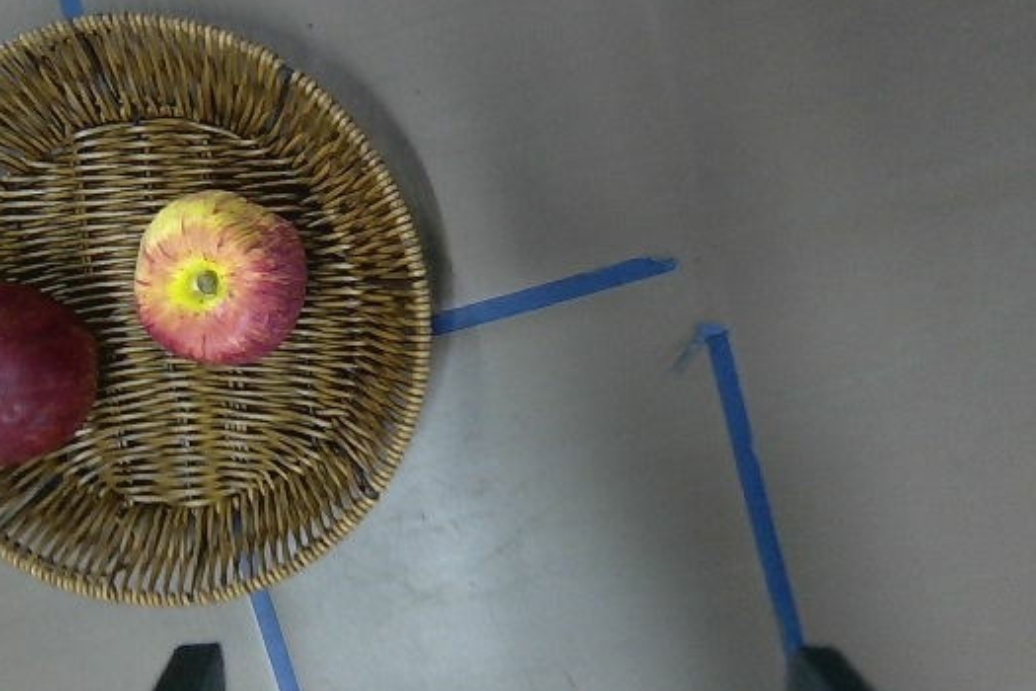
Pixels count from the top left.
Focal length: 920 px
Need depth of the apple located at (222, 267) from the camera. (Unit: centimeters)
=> Approximately 35.7 centimeters.
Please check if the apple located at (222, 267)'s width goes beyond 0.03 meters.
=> yep
